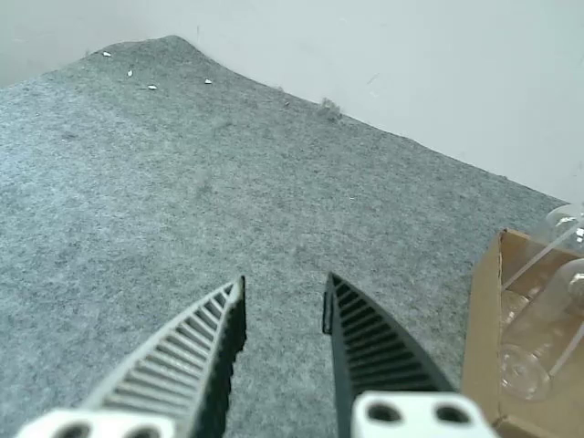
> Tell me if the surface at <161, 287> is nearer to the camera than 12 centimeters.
nope
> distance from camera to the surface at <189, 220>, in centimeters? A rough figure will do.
Somewhere near 36 centimeters.
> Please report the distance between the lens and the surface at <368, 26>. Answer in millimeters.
About 511 millimeters from the camera.
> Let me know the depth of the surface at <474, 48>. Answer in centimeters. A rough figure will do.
Somewhere near 48 centimeters.
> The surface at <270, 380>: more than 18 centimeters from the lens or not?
yep
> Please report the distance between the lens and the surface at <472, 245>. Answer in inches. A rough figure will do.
The camera is 16 inches from the surface at <472, 245>.
